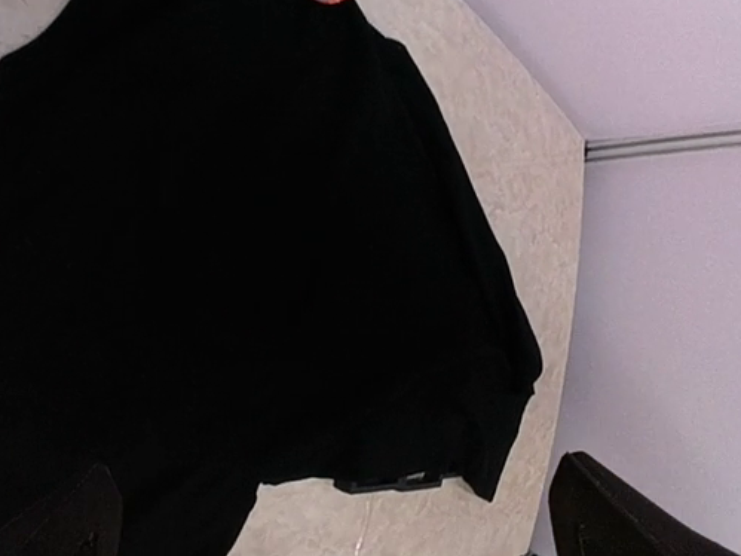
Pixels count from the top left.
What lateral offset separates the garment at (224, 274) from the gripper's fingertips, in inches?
left by 2.6 inches

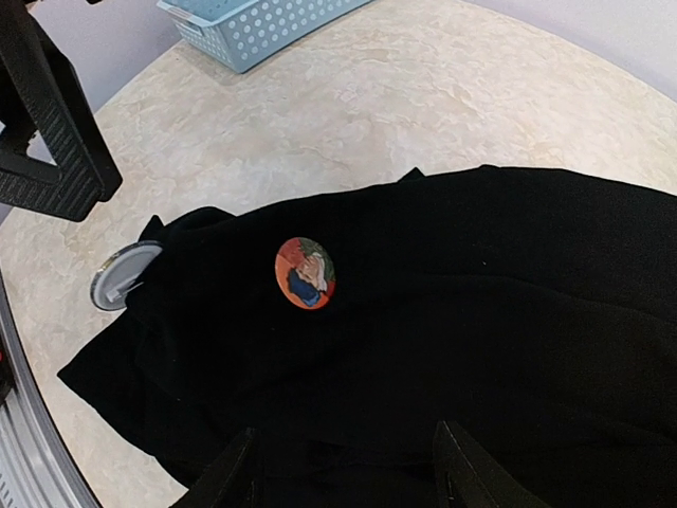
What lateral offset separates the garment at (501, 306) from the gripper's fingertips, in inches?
right by 4.0 inches

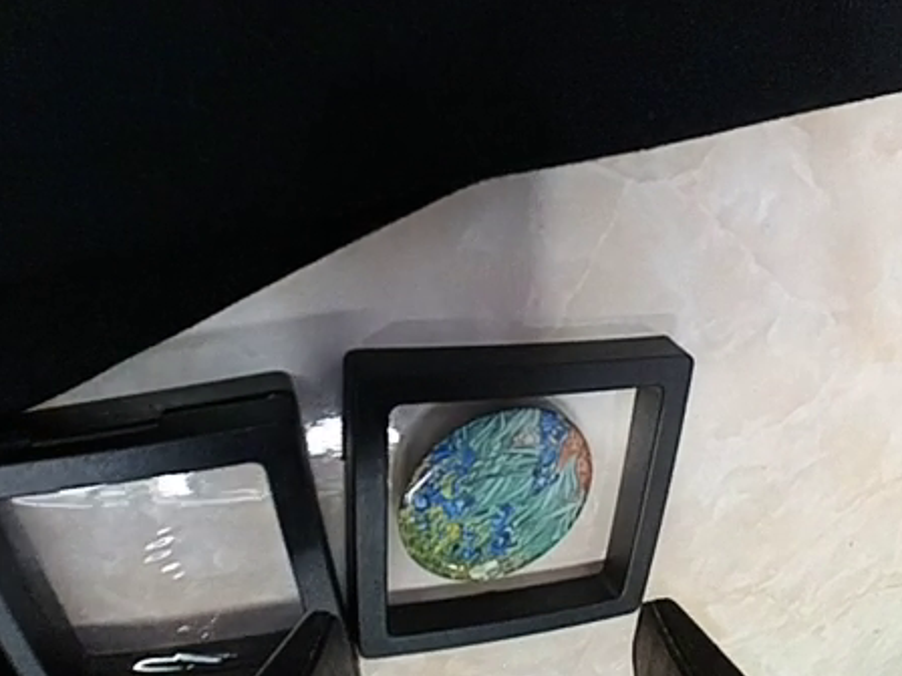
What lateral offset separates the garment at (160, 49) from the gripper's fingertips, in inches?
left by 1.9 inches

